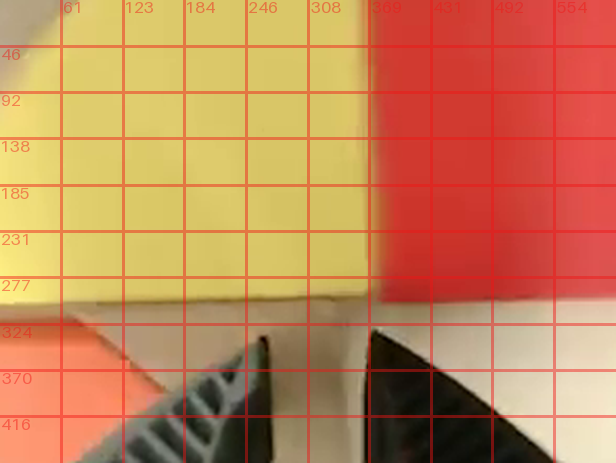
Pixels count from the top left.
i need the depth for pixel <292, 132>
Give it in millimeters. 108 millimetres
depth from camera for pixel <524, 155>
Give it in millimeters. 109 millimetres
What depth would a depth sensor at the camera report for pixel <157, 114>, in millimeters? 109 millimetres
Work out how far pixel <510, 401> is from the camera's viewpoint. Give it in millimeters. 124 millimetres
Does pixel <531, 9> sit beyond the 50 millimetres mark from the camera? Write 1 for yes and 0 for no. 1
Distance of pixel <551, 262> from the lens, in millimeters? 112 millimetres
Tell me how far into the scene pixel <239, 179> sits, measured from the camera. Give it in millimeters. 110 millimetres
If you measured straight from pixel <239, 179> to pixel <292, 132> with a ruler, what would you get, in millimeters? 8 millimetres
